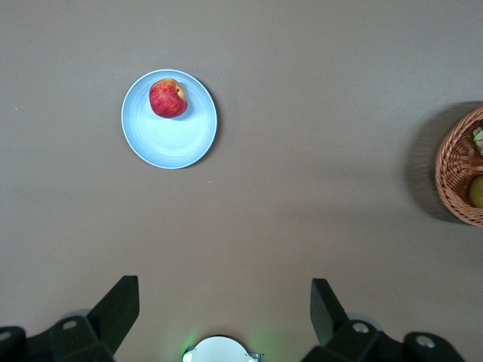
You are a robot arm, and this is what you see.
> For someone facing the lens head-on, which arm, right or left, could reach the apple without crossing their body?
right
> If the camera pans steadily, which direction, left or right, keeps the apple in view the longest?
left
